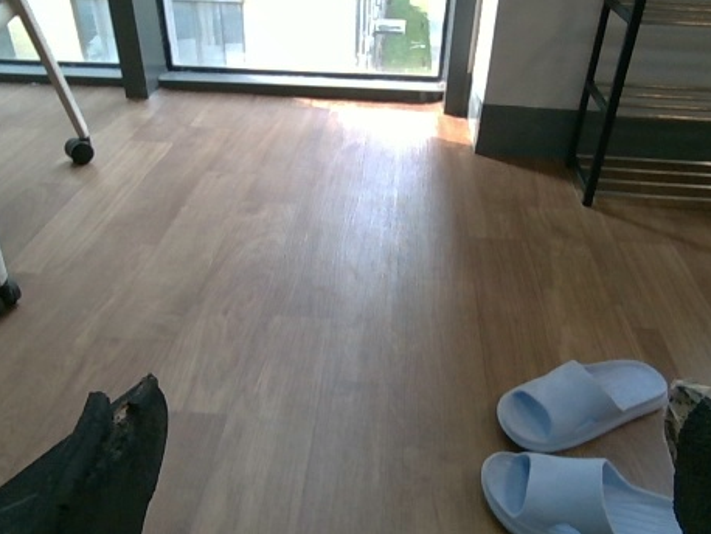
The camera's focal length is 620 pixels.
less depth (the chair leg at 79,151 vs the slipper at 568,407) - the slipper
width (the slipper at 568,407) - 3.7 in
direct distance the chair leg at 79,151–the slipper at 568,407 - 44.4 in
